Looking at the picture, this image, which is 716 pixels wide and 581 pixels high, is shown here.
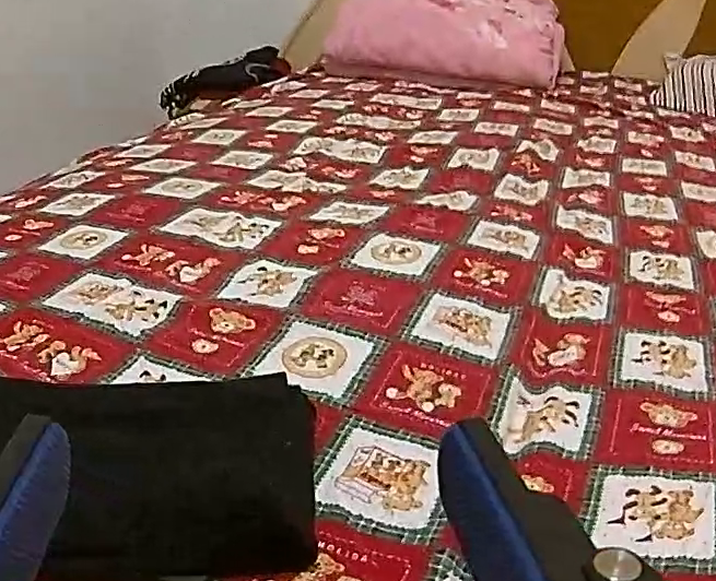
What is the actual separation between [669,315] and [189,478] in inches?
15.63

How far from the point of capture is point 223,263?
0.599 metres

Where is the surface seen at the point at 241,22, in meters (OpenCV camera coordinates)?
(-0.337, -0.805, 1.908)

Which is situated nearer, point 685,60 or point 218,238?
point 218,238

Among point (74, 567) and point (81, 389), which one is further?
point (81, 389)

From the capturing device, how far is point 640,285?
1.862 ft

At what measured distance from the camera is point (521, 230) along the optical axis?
2.227ft

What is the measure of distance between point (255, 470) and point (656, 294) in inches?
15.09

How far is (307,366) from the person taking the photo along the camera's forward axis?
45.8 cm

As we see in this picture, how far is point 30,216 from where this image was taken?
703 millimetres

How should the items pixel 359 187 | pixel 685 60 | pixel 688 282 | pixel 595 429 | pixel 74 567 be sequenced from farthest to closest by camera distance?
pixel 685 60, pixel 359 187, pixel 688 282, pixel 595 429, pixel 74 567

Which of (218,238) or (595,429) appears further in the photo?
(218,238)

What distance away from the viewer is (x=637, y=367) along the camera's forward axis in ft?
1.487

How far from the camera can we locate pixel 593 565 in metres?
0.076

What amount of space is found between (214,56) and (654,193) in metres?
1.570

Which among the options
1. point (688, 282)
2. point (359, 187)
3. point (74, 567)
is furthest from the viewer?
point (359, 187)

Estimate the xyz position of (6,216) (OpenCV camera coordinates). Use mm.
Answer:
(-402, -82, 703)

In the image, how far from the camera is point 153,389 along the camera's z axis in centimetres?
40.9

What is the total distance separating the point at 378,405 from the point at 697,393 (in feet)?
0.726

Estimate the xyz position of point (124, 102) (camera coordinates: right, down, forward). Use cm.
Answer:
(-72.0, -58.7, 197.0)

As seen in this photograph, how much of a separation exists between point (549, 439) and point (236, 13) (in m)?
1.832

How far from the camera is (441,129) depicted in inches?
41.18

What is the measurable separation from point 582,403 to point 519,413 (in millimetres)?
45
